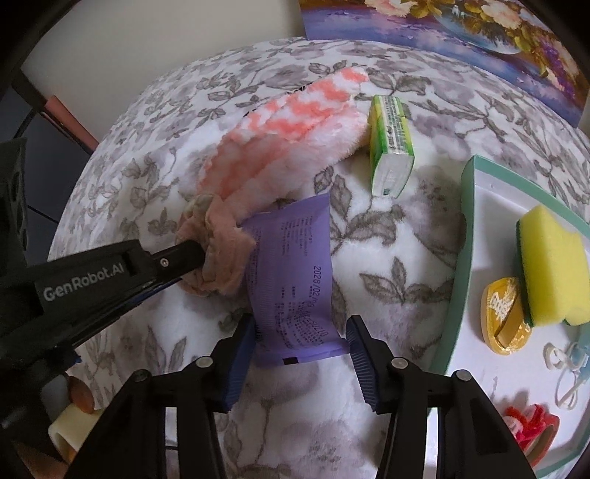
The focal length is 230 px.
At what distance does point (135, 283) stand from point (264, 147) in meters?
0.109

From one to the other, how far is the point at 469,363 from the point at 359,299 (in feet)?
0.290

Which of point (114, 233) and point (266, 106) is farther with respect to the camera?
point (114, 233)

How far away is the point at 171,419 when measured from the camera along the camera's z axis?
0.437ft

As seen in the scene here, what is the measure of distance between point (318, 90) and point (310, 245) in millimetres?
98

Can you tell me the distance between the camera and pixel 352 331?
0.106 meters

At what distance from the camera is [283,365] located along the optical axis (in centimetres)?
13.1

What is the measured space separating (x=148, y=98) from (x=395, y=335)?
2.110 ft

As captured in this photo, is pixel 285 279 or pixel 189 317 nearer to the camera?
pixel 285 279

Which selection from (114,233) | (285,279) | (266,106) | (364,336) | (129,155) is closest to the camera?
(364,336)

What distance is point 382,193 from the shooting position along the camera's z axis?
146 mm

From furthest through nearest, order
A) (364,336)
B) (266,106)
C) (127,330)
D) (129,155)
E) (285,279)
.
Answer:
1. (129,155)
2. (127,330)
3. (266,106)
4. (285,279)
5. (364,336)

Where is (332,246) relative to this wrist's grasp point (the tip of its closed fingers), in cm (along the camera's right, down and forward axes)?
(2.1, -4.5, 1.8)

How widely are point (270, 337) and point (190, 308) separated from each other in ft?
0.260

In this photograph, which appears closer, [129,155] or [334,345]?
[334,345]

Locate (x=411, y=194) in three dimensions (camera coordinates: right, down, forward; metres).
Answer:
(0.082, -0.047, 0.146)

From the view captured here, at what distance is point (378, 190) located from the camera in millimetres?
143

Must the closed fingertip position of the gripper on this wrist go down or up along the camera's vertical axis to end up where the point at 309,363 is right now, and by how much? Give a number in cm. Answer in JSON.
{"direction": "down", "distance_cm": 2.7}

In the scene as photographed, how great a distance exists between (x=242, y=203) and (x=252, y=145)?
0.039 m

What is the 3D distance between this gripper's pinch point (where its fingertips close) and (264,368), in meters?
0.041

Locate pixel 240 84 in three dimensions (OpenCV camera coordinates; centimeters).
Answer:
(-8.4, -25.2, 24.5)

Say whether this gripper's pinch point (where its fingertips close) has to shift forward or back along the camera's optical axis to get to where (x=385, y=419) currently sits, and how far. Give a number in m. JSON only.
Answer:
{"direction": "back", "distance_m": 0.022}

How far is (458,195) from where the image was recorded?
0.137m

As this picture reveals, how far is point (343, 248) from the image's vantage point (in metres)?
0.145

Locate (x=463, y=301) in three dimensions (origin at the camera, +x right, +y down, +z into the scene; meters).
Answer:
(0.086, 0.022, 0.094)

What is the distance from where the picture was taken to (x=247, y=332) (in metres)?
0.102

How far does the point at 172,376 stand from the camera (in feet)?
0.225
